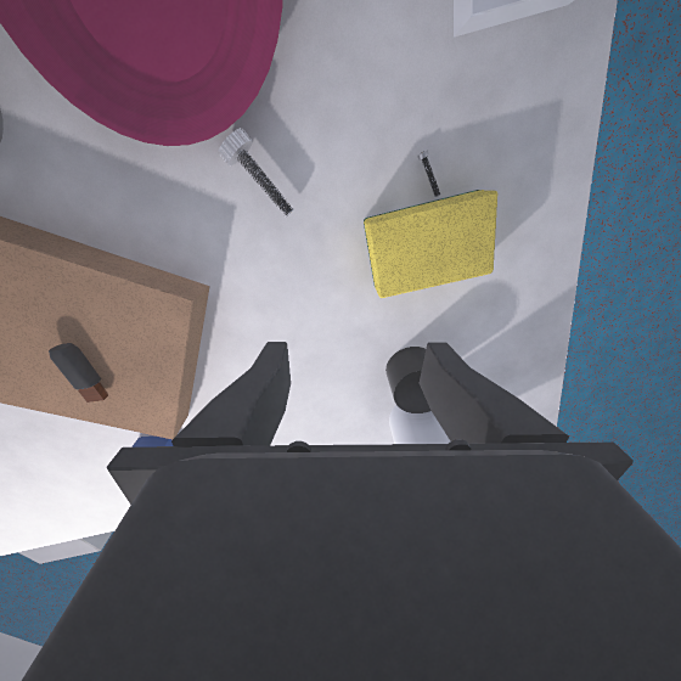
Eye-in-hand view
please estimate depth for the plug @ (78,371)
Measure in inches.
9 inches
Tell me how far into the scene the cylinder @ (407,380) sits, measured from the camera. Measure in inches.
10 inches
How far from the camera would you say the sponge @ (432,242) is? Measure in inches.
8 inches
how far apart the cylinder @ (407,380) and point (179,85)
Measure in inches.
11 inches
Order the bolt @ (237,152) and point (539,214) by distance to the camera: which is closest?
The bolt @ (237,152)
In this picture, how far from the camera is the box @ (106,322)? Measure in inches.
9 inches
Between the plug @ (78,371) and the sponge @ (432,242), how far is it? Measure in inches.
12 inches
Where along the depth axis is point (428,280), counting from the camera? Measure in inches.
9 inches
